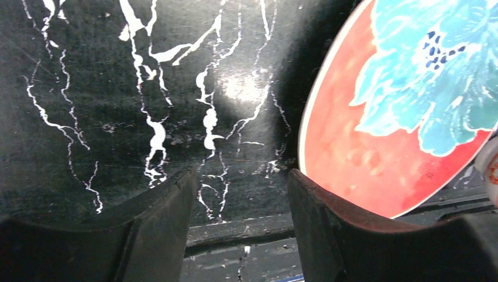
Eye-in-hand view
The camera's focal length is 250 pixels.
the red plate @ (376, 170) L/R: Right
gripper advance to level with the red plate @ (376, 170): 0.04 meters
